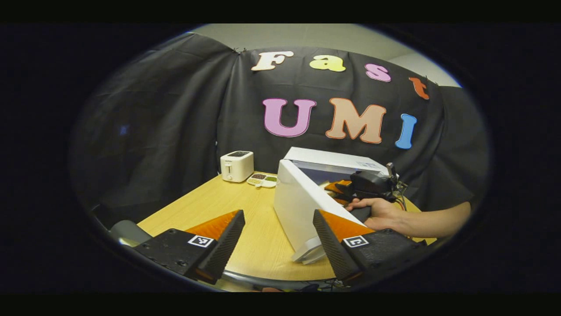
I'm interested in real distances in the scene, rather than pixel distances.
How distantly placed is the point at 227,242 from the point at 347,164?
0.482 metres

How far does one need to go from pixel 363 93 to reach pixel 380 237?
2.829 feet

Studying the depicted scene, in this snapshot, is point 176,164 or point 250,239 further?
point 176,164

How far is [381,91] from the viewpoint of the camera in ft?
1.976

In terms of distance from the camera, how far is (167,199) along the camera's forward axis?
2.002 feet

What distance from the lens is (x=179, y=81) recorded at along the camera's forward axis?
48.5 centimetres

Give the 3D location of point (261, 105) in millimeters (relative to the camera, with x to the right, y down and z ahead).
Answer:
(-113, -365, 751)

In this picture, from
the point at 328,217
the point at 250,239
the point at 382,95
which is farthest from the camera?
the point at 382,95

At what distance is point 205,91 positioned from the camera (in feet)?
2.135

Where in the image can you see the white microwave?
[333, 159]

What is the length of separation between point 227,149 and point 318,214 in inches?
32.00

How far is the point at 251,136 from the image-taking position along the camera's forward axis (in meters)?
0.807

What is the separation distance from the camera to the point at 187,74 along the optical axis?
50.6 cm

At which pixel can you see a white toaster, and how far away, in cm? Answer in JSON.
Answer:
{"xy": [236, 165], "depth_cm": 64.5}

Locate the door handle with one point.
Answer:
(308,255)

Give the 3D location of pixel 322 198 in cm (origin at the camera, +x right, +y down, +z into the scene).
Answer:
(6.7, 7.0, 21.1)

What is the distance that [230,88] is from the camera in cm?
73.5

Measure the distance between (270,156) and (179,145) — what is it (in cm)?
55.1

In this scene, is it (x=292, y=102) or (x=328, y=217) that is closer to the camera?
(x=328, y=217)

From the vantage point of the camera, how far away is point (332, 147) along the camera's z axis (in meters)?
0.745

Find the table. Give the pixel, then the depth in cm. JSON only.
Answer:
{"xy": [219, 206], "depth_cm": 46.9}
